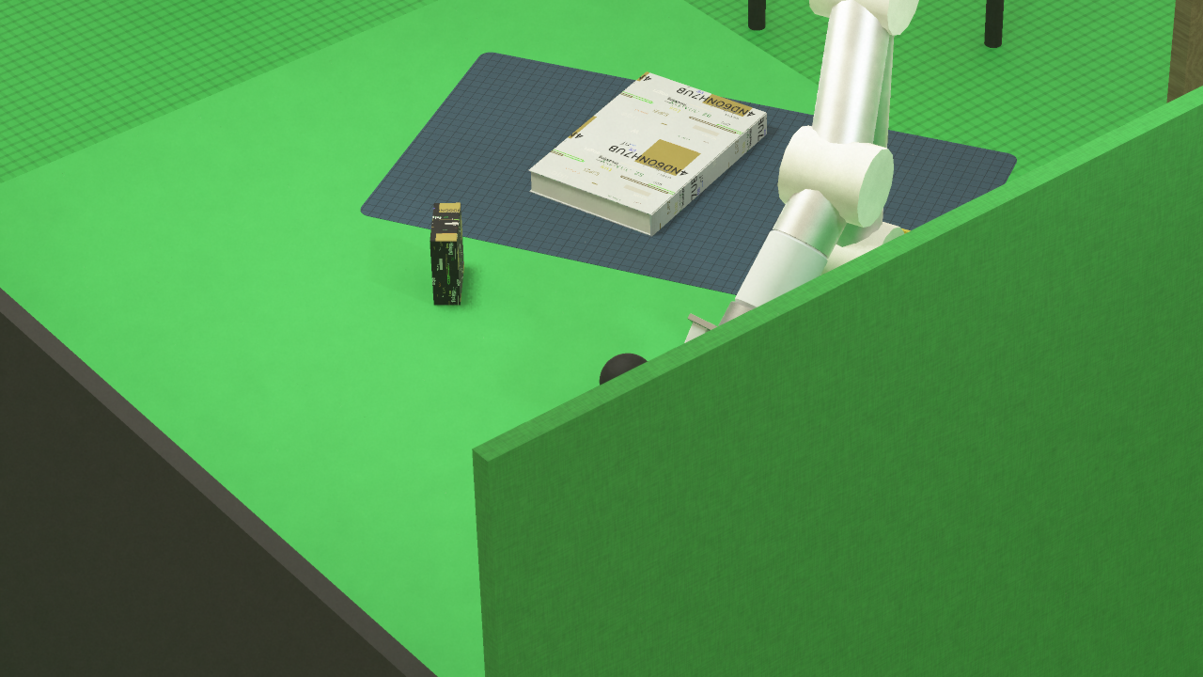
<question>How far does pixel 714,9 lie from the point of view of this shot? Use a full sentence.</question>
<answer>The camera sees pixel 714,9 at a depth of 5.73 m.</answer>
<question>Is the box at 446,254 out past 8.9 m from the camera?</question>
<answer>no</answer>
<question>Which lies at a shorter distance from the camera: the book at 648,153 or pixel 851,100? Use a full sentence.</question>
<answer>When the book at 648,153 and pixel 851,100 are compared by distance to the camera, the closer is pixel 851,100.</answer>
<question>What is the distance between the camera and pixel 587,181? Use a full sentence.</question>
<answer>The depth of pixel 587,181 is 3.79 m.</answer>
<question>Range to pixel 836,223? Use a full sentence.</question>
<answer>Pixel 836,223 lies at roughly 3.20 m from the camera.</answer>
